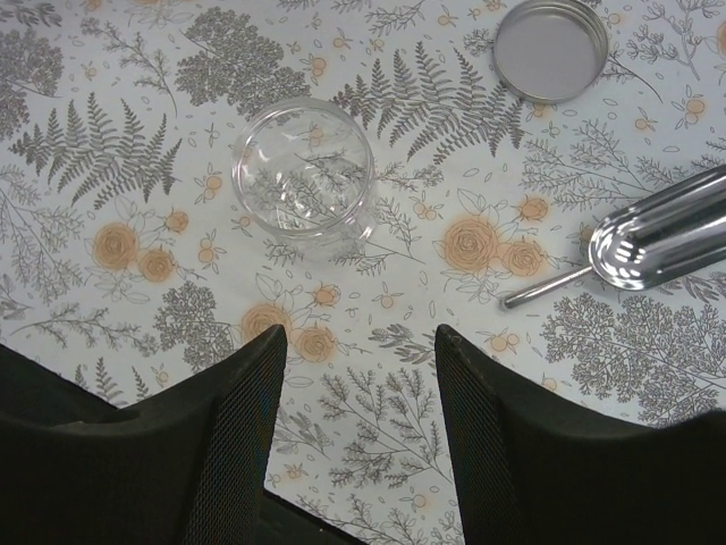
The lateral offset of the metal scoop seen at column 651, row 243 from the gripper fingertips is 19.8 cm right.
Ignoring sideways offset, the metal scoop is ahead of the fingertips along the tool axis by 13.2 cm.
